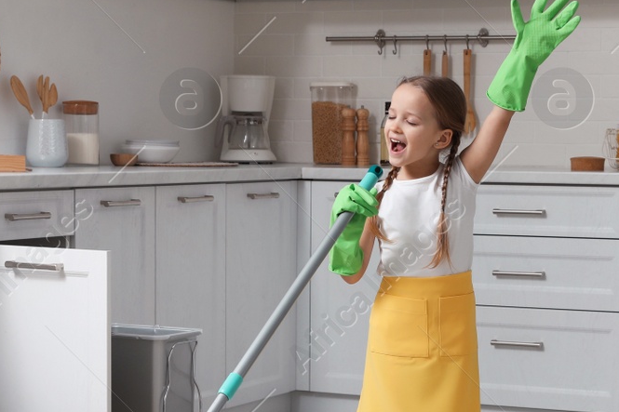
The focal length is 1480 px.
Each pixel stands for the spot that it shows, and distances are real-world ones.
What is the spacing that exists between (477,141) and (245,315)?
1.72m

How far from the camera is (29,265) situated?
3.46 m

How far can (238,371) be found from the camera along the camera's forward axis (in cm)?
256

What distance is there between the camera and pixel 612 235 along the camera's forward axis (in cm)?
435

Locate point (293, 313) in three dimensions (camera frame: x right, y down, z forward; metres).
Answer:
(-0.05, 0.36, 4.89)

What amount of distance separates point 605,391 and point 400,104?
181 cm

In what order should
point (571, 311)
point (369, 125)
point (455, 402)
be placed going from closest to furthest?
point (455, 402) < point (571, 311) < point (369, 125)

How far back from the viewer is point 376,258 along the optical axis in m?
4.68

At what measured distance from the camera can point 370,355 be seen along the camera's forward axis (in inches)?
121

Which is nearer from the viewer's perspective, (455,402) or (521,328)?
(455,402)

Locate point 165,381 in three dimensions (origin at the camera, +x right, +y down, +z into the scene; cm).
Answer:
(-35, 43, 363)

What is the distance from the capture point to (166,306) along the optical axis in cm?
418

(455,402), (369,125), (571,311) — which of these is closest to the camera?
(455,402)

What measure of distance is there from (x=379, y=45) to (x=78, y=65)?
1.14 m

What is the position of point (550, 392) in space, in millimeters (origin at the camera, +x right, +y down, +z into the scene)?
(741, 572, 4497)

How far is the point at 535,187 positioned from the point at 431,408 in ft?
5.34

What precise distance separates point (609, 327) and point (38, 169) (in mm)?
1742

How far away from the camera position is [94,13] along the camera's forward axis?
4.78 metres

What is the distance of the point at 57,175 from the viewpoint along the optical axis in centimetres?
376

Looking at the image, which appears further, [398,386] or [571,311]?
[571,311]

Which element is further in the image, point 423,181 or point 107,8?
point 107,8

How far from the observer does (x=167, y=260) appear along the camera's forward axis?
418cm

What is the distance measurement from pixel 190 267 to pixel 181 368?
2.14ft
